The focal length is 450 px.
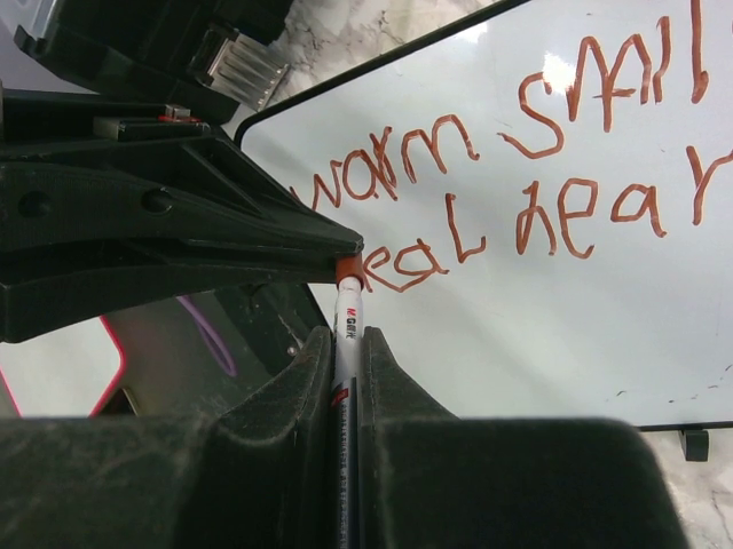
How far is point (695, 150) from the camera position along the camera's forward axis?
226 millimetres

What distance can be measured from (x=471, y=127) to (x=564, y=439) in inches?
9.53

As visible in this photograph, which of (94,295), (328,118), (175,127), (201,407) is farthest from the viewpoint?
(201,407)

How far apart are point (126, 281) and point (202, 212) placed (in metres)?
0.034

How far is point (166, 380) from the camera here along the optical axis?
0.622 metres

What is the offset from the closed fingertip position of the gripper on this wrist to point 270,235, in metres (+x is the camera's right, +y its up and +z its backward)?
(-0.030, 0.035, -0.016)

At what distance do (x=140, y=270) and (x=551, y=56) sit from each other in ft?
0.700

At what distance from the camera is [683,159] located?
9.03 inches

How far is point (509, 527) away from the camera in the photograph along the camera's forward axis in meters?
0.030

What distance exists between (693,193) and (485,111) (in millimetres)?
119

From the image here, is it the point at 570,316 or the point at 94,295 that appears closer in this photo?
the point at 94,295

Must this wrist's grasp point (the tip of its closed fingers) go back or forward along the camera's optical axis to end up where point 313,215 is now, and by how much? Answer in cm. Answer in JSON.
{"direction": "forward", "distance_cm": 3.9}

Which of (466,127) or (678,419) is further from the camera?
(678,419)

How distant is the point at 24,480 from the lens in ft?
0.104

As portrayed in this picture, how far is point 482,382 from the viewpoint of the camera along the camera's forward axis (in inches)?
13.54

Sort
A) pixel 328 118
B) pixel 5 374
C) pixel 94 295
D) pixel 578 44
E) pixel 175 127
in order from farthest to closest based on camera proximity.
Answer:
pixel 5 374
pixel 328 118
pixel 578 44
pixel 175 127
pixel 94 295

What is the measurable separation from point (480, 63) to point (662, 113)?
0.309 feet

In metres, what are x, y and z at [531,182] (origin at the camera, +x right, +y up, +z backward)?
(0.093, 0.054, -0.258)

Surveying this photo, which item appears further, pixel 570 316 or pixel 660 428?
pixel 660 428

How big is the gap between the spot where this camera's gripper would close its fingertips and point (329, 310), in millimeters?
201

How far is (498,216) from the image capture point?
0.898ft

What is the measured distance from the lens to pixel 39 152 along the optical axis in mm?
121

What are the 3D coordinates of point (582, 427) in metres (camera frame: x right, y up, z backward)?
(0.017, -0.012, -0.035)

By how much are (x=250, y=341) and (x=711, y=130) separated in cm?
47.7

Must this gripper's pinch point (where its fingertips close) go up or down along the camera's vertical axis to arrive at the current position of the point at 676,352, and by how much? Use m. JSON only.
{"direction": "down", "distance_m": 0.029}

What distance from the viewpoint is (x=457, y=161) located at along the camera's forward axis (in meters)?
0.264

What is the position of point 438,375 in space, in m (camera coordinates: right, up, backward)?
(0.054, -0.077, -0.352)
